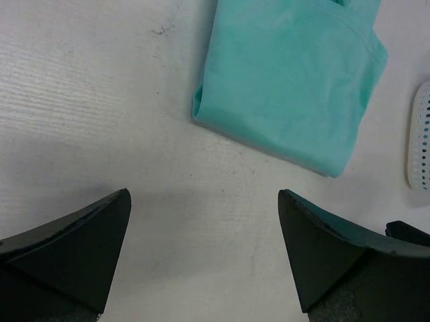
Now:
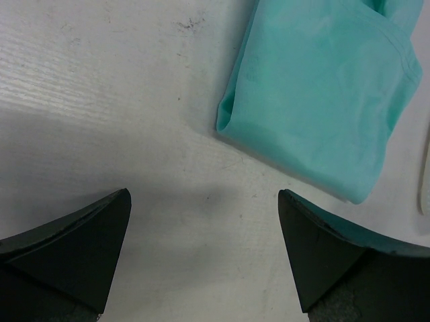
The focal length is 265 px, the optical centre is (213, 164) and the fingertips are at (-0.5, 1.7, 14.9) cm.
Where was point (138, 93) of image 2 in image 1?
[123, 90]
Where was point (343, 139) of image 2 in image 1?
[311, 118]
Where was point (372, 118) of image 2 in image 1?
[342, 97]
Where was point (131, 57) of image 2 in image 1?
[115, 62]
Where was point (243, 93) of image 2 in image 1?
[209, 85]
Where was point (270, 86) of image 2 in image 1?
[233, 77]
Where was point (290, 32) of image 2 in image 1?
[249, 29]
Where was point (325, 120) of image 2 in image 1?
[291, 102]
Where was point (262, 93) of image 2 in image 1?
[226, 84]
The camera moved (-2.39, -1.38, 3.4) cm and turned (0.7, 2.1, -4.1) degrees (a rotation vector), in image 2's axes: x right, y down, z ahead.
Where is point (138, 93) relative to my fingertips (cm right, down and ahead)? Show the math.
In image 1: (123, 90)
Lens distortion: small
Corrected for the turn = (123, 90) rotated by (-0.7, -2.1, 4.1) degrees = (118, 86)
Disparity in x = 118 - 138 = -20 px
Pixels from centre = 118 - 213 = -95 px
Depth = (focal length * move right - pixels from centre * move ahead) / disparity = (265 * (-2.39) - (-95) * 3.4) / (-20) = (-633.35 - (-323)) / (-20) = -310.35 / (-20) = 15.5 cm
Right of the camera = (x - centre x) * depth / focal length = (138 - 213) * 15.5 / 265 = -4.4 cm
Down from the camera = (y - centre y) * depth / focal length = (93 - 164) * 15.5 / 265 = -4.2 cm
From the fingertips = (right, down, depth) - fingertips = (-4.4, -4.2, 15.5) - (-0.5, 1.7, 14.9) = (-3.9, -5.9, 0.6) cm
Between the fingers? no
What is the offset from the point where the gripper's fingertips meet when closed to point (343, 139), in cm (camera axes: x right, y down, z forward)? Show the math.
In image 1: (311, 118)
Lens distortion: small
Corrected for the turn = (311, 118) rotated by (-0.7, -2.1, 4.1) degrees = (303, 129)
Disparity in x = 303 - 343 = -40 px
Pixels from centre = 303 - 213 = 90 px
Depth = (focal length * move right - pixels from centre * move ahead) / disparity = (265 * (-2.39) - 90 * 3.4) / (-40) = (-633.35 - 306) / (-40) = -939.35 / (-40) = 23.5 cm
Right of the camera = (x - centre x) * depth / focal length = (343 - 213) * 23.5 / 265 = 11.5 cm
Down from the camera = (y - centre y) * depth / focal length = (139 - 164) * 23.5 / 265 = -2.2 cm
From the fingertips = (right, down, depth) - fingertips = (11.5, -2.2, 23.5) - (-0.5, 1.7, 14.9) = (12.0, -3.9, 8.6) cm
Between the fingers? no
